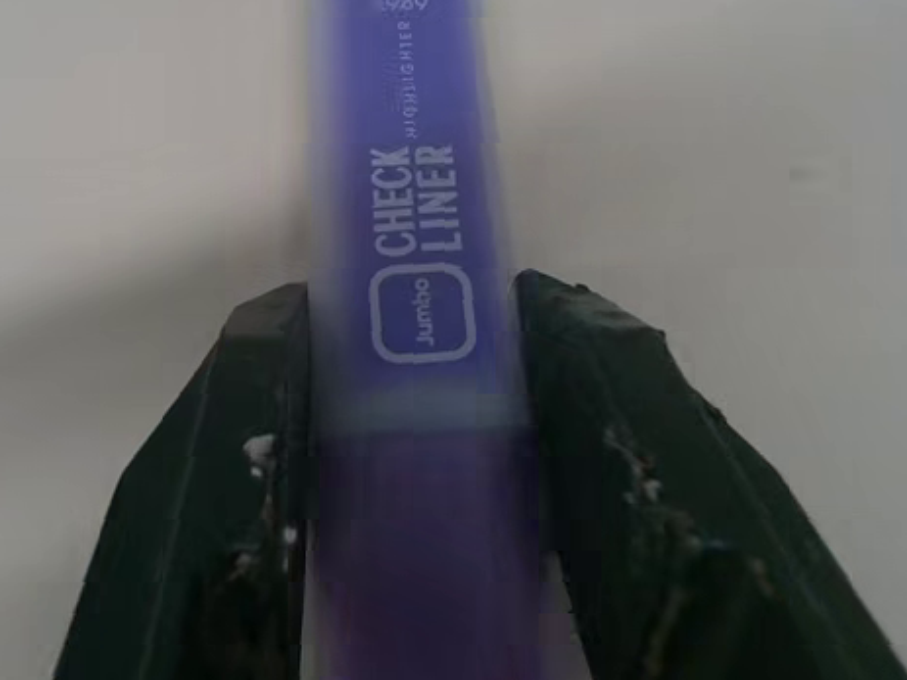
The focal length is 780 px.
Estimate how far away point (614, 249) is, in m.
0.109
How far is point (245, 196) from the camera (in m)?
0.113
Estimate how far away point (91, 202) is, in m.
0.112
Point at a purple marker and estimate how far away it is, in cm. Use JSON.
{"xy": [426, 502], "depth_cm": 8.0}
